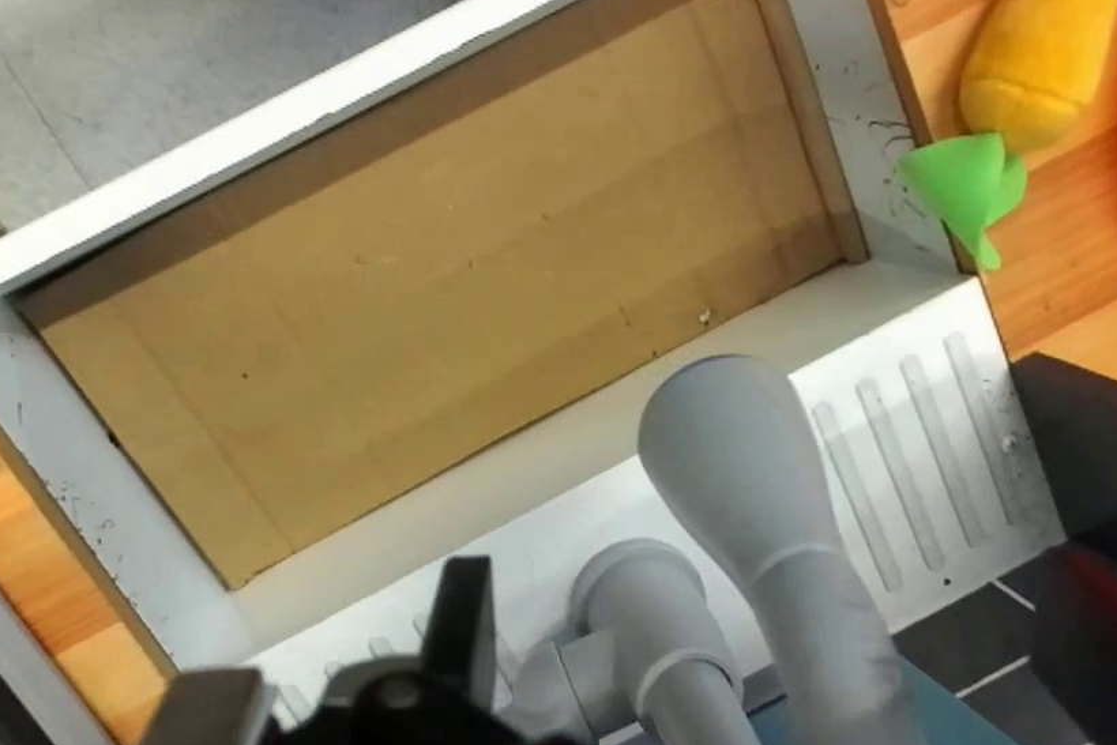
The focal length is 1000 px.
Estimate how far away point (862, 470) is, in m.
0.373
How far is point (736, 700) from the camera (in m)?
0.291
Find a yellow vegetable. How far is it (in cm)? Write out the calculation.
Location: (1031, 71)
Edges: (973, 49), (1100, 79)
Size in the image = √((1100 − 973)² + (79 − 49)²) = 130 px
Real size ≈ 3.9 cm
Distance = focal length × real size / size in the image = 1000 × 3.9 / 130 = 30.0 cm
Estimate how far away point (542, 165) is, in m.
0.409
